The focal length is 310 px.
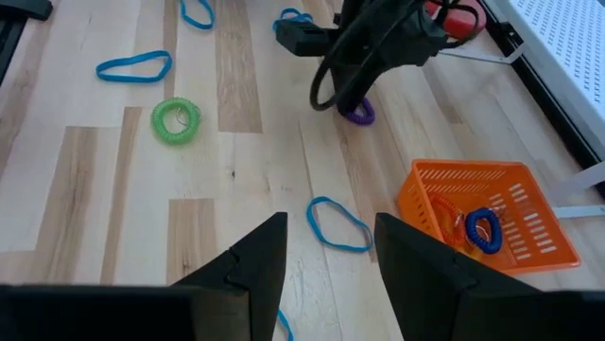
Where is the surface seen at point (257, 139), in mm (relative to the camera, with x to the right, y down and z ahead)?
(-48, -35, 322)

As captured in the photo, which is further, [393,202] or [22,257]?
[393,202]

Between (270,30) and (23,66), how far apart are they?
10.74 inches

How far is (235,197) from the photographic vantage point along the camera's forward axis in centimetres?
28.3

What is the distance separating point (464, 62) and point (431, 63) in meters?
0.08

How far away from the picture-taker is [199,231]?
0.26 m

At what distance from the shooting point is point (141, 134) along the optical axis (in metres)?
0.29

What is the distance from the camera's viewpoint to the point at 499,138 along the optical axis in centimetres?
44.8

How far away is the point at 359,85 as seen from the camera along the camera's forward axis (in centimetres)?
34.8

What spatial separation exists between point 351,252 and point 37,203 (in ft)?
0.85

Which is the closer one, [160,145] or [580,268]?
[160,145]

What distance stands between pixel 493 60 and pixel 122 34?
0.60 metres

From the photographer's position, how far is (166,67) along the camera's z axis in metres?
0.33

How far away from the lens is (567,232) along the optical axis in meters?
0.39

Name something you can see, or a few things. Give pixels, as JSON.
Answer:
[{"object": "blue ring", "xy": [484, 228]}]

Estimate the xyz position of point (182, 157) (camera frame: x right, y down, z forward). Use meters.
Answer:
(-0.113, -0.014, 0.288)

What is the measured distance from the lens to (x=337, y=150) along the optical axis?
34.6 cm

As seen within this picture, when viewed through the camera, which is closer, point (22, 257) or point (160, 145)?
point (22, 257)
